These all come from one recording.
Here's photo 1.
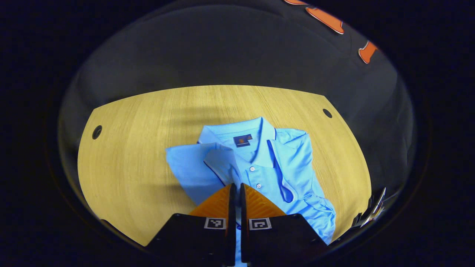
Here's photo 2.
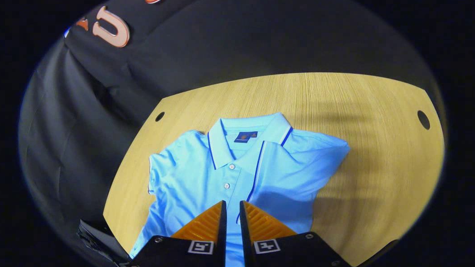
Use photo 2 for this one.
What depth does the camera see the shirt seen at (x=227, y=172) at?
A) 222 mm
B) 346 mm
A
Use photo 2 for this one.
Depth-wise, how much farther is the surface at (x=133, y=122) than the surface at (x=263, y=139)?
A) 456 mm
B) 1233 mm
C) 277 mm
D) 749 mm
A
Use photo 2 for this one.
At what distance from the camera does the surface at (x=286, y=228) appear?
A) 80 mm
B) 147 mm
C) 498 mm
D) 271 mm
A
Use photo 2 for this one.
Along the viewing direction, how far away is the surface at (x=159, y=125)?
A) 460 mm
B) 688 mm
A
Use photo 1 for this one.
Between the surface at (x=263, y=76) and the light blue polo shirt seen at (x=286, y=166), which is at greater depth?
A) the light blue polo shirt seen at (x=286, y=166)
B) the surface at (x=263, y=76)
B
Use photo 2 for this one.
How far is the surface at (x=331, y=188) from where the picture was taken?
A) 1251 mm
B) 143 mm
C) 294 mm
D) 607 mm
B
